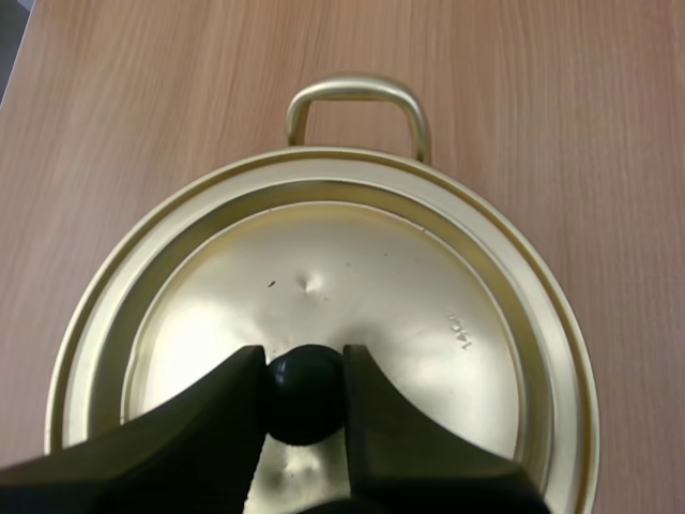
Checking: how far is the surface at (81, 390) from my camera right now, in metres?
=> 0.137 m.
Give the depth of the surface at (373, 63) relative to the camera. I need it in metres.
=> 0.244 m.
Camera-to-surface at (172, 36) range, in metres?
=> 0.272 m.
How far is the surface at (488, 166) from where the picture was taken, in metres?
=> 0.219 m.
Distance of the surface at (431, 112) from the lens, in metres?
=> 0.231 m.
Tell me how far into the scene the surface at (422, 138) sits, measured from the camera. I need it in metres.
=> 0.225 m.
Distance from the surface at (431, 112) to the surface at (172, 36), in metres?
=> 0.180 m.
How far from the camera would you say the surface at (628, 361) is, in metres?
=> 0.187 m.
